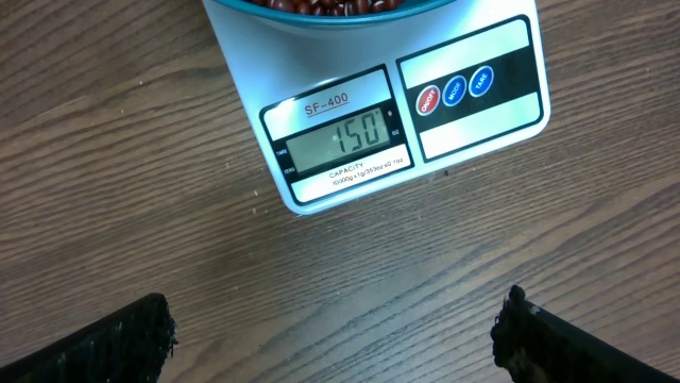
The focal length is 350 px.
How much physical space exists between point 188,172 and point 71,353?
0.490ft

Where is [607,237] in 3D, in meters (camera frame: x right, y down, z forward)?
(0.166, 0.028, 0.214)

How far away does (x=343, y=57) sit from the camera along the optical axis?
0.170 metres

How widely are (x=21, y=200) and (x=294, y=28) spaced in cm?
19.0

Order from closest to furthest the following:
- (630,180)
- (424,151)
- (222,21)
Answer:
(222,21)
(424,151)
(630,180)

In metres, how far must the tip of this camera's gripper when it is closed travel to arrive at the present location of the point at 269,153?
0.108

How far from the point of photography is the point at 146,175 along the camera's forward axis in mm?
200

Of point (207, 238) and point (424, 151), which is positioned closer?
point (424, 151)

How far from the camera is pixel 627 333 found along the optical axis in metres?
0.227

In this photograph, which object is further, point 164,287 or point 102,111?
point 164,287

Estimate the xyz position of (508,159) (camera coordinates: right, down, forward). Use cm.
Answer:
(9.9, -2.0, 20.3)

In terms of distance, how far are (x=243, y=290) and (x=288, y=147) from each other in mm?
98

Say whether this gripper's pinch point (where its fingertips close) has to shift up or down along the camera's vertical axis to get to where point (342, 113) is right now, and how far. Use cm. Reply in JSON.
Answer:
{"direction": "up", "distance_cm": 7.4}

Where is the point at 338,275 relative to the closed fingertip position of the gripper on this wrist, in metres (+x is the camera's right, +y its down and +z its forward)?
(-0.001, 0.018, 0.120)

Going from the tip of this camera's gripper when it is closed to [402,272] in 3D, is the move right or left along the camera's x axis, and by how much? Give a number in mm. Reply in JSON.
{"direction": "right", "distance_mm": 39}

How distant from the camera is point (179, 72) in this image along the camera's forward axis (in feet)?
0.625

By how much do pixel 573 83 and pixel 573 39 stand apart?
2.4cm

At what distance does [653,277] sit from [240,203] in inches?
10.44

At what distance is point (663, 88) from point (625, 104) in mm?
23

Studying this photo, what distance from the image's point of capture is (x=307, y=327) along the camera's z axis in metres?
0.221

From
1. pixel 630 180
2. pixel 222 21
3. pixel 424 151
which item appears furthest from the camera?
pixel 630 180

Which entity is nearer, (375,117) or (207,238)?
(375,117)

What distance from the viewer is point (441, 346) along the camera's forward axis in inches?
8.88

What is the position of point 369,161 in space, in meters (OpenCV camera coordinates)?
(0.015, -0.017, 0.186)

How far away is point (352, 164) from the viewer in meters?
0.186

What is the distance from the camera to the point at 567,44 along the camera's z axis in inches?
7.56

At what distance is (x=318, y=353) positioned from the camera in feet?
0.737
